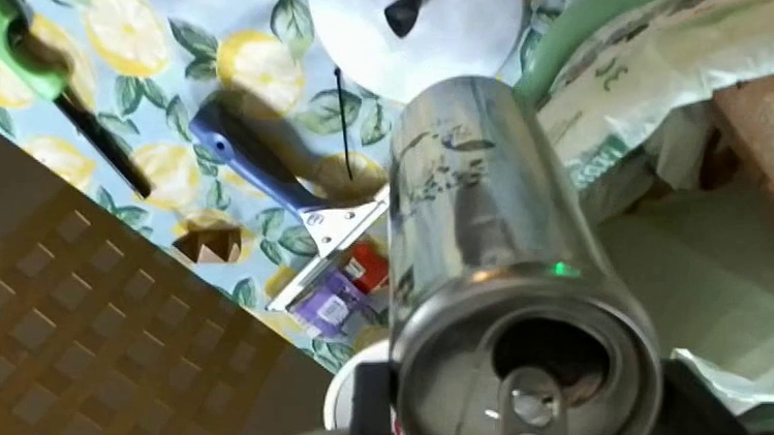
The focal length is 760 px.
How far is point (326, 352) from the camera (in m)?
0.78
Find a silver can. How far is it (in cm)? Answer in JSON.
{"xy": [525, 344], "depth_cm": 15.2}
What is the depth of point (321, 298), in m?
0.71
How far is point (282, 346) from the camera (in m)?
1.04
